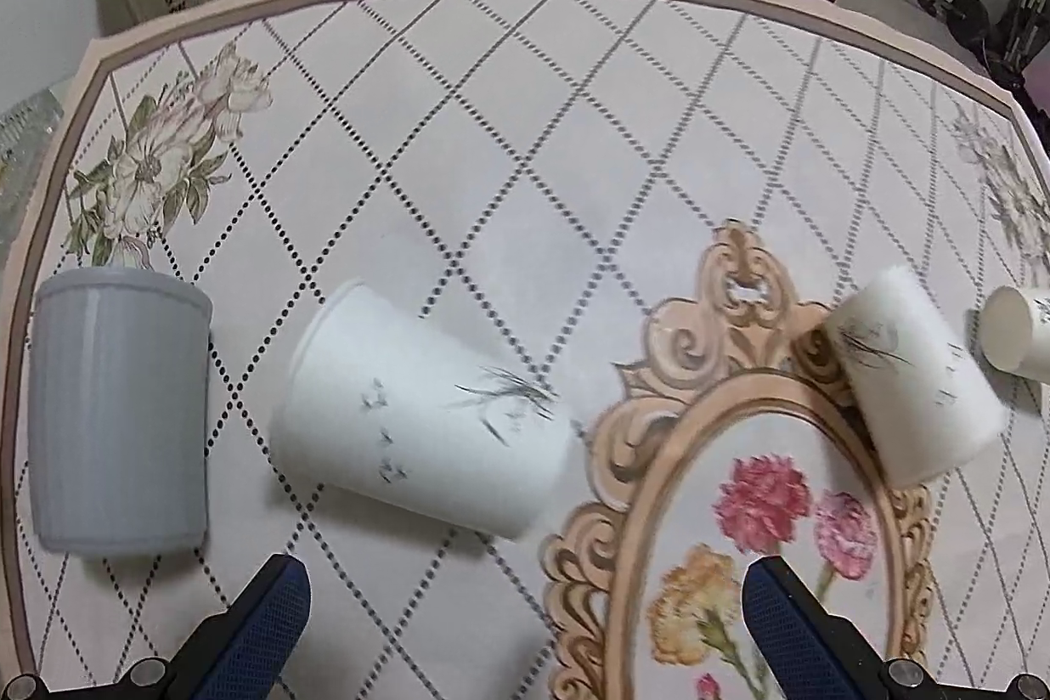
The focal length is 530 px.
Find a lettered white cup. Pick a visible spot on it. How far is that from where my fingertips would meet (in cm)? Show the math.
Where the fingertips would meet: pixel (529, 556), depth: about 12.9 cm
Lettered white cup: pixel (390, 410), depth: about 15.0 cm
Ahead = object depth - fingertip depth = 15.0 - 12.9 = 2.1 cm
Right of the fingertips: about -4.0 cm
Down from the fingertips: about -3.7 cm
Distance = sqrt(ahead^2 + right^2 + down^2) = sqrt(2.1^2 + (-4.0)^2 + (-3.7)^2) = 5.8 cm
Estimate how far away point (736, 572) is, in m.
0.211
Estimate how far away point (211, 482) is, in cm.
20.3
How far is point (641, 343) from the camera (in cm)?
22.4
